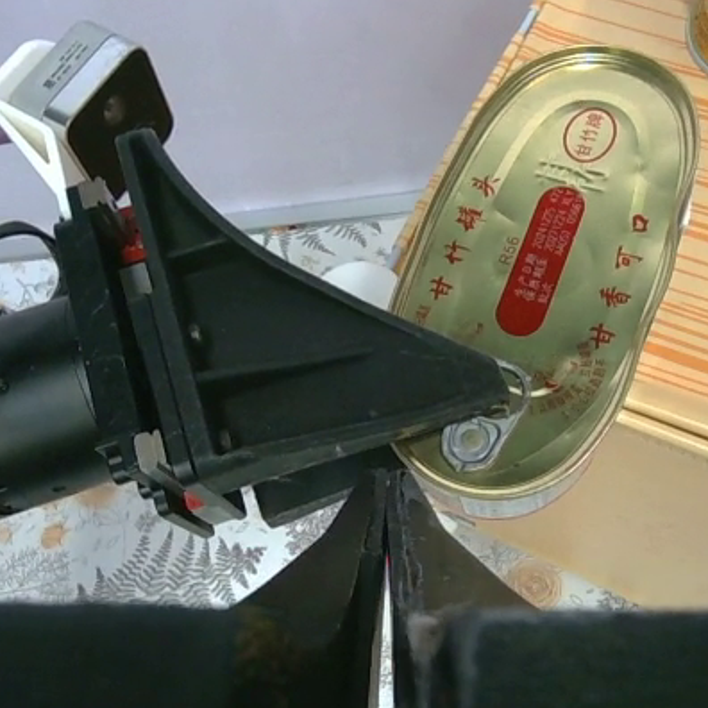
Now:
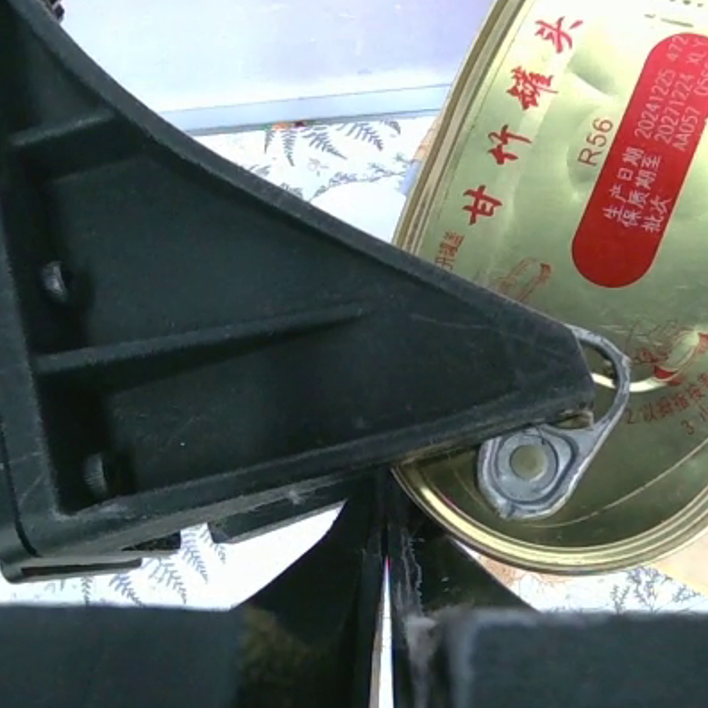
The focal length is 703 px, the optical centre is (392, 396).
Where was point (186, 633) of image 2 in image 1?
on the gripper
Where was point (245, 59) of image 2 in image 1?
[247, 176]
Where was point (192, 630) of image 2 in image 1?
on the gripper
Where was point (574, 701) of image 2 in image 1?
on the gripper
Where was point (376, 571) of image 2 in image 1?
on the gripper
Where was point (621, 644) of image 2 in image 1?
on the gripper
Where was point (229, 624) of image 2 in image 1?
on the gripper
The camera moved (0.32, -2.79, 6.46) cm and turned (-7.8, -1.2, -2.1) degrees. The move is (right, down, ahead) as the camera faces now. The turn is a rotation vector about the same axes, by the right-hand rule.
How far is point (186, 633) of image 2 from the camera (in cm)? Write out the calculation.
In image 1: it moves with the camera, so can't triangulate
Estimated depth ~ 3.3 cm
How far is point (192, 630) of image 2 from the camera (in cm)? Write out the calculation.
In image 1: it moves with the camera, so can't triangulate
Estimated depth ~ 3.3 cm
